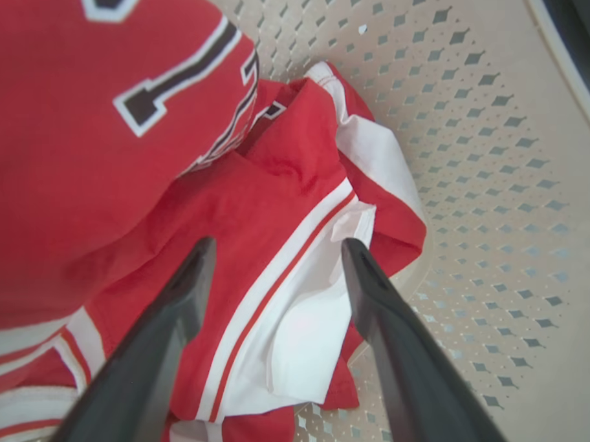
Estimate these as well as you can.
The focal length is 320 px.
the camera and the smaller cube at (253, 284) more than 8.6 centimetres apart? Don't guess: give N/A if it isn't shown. N/A
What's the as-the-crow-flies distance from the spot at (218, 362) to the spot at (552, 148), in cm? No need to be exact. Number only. 20
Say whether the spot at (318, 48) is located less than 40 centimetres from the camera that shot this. yes
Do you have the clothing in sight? yes
